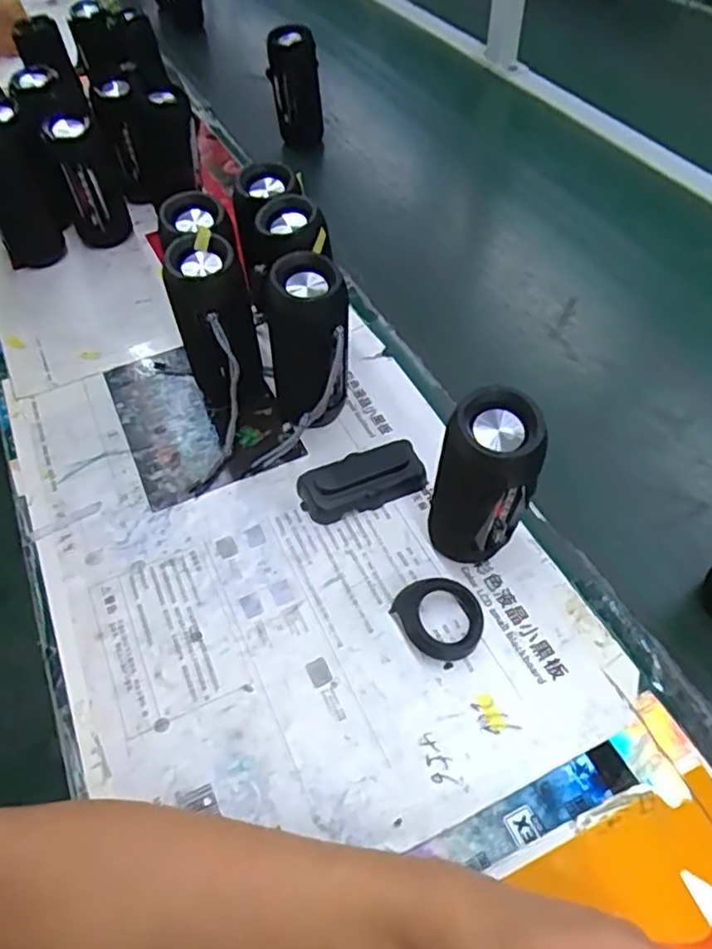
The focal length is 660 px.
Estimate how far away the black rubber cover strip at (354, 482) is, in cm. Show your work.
Edge pixels: (300, 504), (424, 465)
True size ≈ 11.1 cm
Size in the image = √((424 − 300)² + (504 − 465)²) = 130 px
Distance from the camera = focal length × true size ÷ size in the image = 660 × 11.1 ÷ 130 = 56.4 cm
